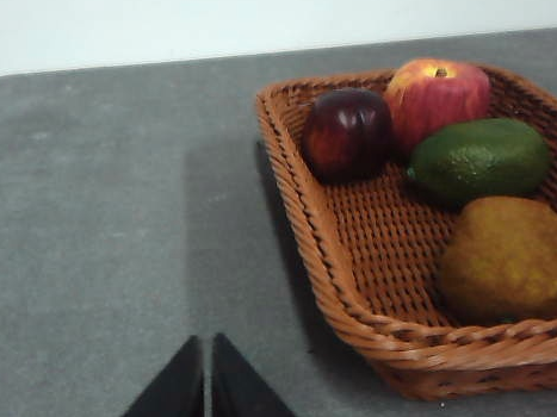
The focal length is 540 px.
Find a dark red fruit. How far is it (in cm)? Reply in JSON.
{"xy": [346, 143], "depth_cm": 35.6}
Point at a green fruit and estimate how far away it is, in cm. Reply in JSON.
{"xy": [483, 157], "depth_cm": 31.8}
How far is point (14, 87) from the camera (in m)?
0.665
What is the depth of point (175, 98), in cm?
58.9
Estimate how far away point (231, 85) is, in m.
0.613
